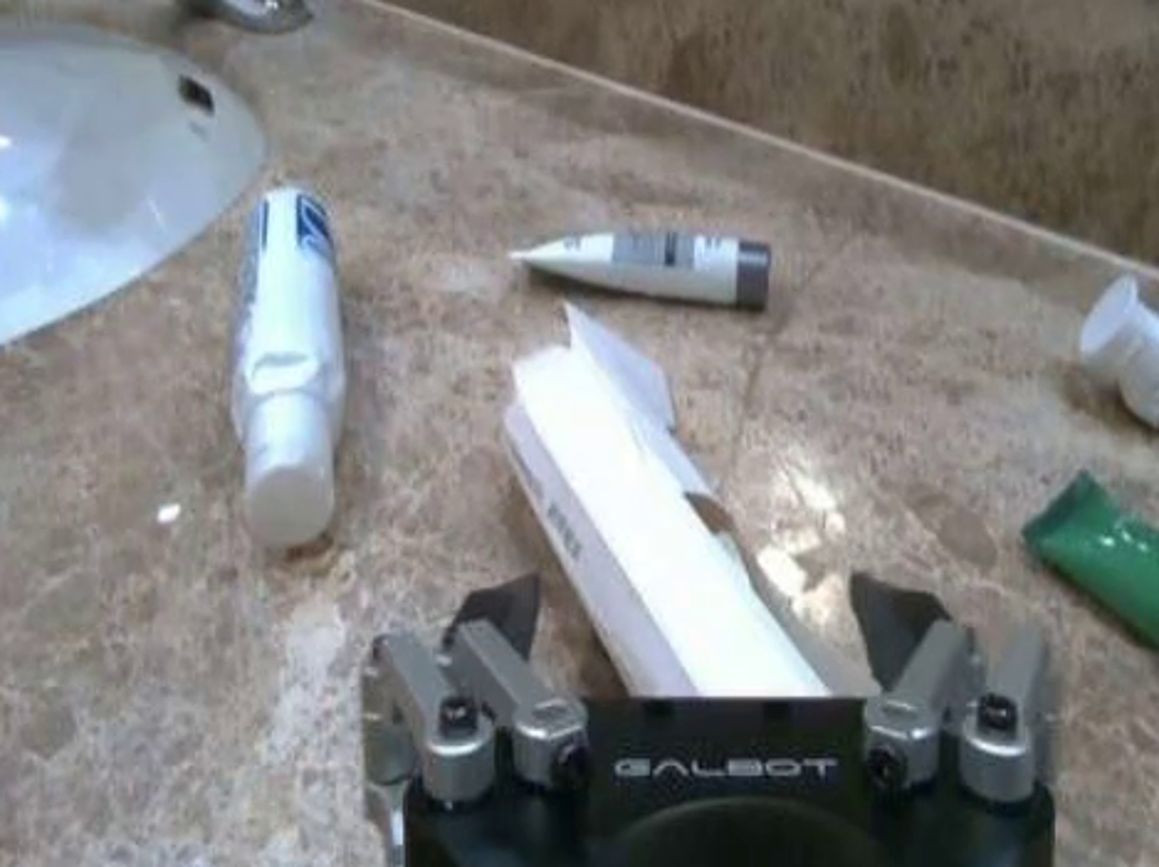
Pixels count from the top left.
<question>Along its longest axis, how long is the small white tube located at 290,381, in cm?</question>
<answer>12.8 cm.</answer>
